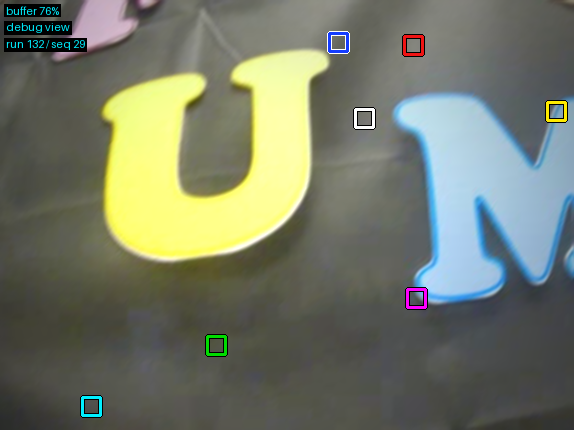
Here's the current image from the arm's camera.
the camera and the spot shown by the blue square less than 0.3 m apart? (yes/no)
No
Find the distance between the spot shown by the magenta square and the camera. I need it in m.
About 0.557 m
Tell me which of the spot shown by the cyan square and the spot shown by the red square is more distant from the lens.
The spot shown by the red square
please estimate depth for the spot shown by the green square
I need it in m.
About 0.576 m
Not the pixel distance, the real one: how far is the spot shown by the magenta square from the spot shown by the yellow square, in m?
About 0.398 m
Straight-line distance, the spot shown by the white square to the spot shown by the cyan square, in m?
About 0.608 m
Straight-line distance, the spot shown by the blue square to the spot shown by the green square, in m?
About 0.549 m
